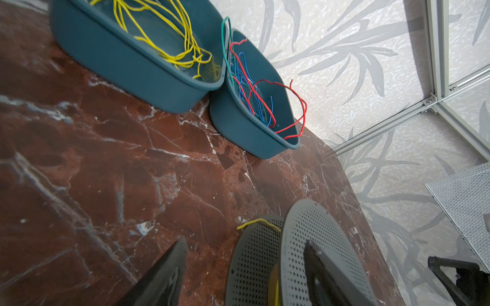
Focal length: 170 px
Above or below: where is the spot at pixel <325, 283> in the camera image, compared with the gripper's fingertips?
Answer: Below.
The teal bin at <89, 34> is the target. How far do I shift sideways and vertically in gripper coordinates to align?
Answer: Left by 12.0 cm and up by 10.5 cm.
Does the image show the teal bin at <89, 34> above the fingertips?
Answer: Yes.
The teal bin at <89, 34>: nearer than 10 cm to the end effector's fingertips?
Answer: No.
